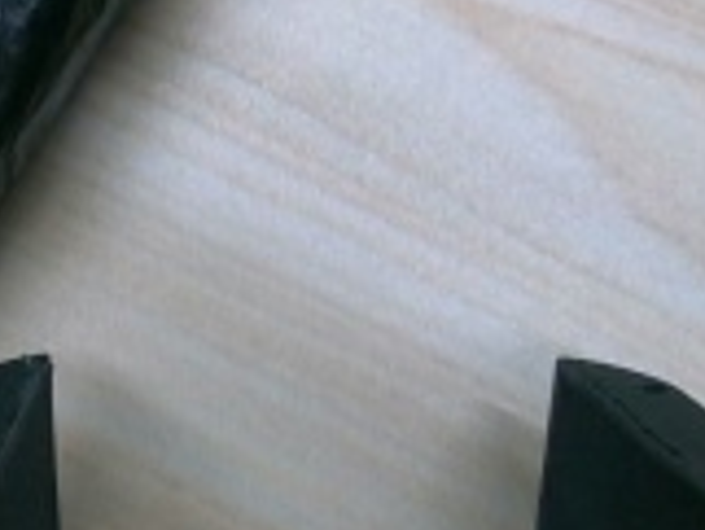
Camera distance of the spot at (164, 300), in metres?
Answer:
0.131 m
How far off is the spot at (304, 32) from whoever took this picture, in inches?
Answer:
5.6 in
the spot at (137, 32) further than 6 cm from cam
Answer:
yes
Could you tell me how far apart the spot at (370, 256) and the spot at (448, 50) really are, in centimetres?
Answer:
3.3 cm
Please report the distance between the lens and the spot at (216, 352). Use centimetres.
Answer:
13.0 cm
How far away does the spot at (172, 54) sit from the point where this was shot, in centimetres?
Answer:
14.1 cm
